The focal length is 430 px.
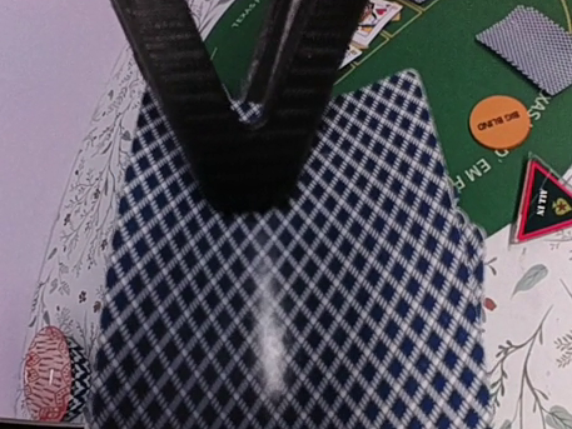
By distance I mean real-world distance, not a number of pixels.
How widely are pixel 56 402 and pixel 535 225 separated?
20.64 inches

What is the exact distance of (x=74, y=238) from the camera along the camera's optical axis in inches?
21.67

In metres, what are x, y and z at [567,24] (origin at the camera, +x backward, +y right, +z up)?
(-0.292, 0.244, 0.170)

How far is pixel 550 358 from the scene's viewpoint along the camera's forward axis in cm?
22.8

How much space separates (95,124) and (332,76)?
2.155 feet

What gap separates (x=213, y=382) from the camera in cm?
6.0

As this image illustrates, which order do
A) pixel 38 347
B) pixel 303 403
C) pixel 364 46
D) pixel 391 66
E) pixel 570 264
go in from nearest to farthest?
pixel 303 403
pixel 570 264
pixel 391 66
pixel 364 46
pixel 38 347

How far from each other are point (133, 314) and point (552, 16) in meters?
0.404

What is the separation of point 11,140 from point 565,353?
0.690 m

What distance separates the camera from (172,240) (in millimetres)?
65

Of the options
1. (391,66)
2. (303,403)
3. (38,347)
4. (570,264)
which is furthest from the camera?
(38,347)

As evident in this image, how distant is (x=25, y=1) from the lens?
52.7cm

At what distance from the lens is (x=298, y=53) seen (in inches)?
2.65

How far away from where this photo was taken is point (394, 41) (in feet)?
1.245

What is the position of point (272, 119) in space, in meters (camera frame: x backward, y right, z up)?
(-0.070, -0.002, 0.016)

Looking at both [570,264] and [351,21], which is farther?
[570,264]

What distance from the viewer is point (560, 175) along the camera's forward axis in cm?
26.3

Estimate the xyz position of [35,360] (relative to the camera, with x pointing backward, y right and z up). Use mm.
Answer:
(-433, -303, -173)

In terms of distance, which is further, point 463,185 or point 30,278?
point 30,278

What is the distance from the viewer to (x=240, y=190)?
72 millimetres

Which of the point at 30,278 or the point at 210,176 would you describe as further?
the point at 30,278

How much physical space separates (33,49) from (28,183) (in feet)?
0.688

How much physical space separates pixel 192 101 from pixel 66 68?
0.678m
